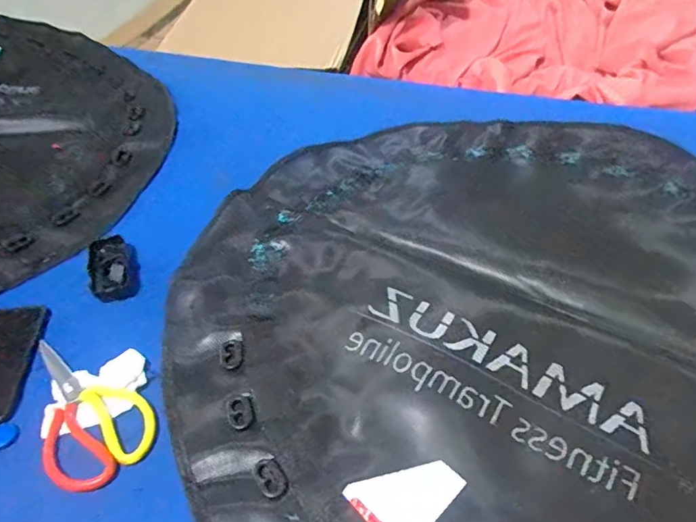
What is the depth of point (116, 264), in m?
0.69
